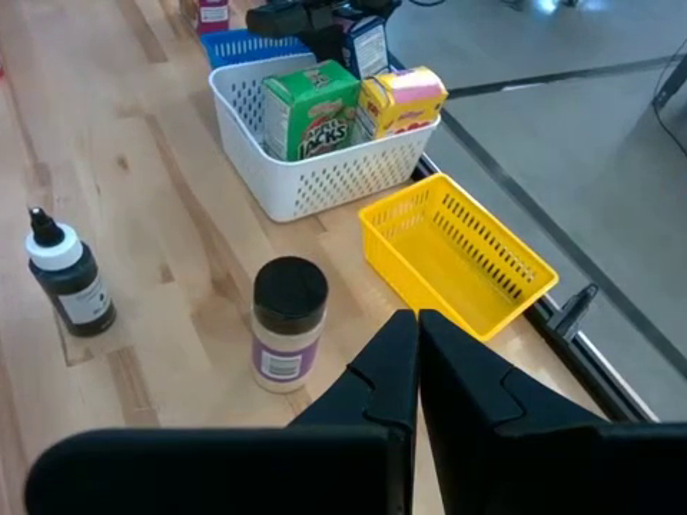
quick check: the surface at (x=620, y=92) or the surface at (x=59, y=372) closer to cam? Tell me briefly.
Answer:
The closer one is the surface at (x=59, y=372).
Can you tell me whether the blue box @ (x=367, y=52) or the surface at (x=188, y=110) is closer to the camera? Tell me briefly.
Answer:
That's the blue box @ (x=367, y=52).
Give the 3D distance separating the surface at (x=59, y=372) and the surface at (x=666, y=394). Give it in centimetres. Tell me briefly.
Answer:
Around 157.6 cm, point to point.
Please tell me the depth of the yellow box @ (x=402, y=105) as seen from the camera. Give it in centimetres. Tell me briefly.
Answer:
It's about 40.9 cm away.
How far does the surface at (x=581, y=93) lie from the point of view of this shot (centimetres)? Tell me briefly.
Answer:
The camera is 238.0 cm from the surface at (x=581, y=93).
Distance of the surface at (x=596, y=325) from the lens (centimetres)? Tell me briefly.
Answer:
The surface at (x=596, y=325) sits about 145.4 cm away.
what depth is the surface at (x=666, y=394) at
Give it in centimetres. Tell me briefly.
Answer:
Close to 132.9 cm.
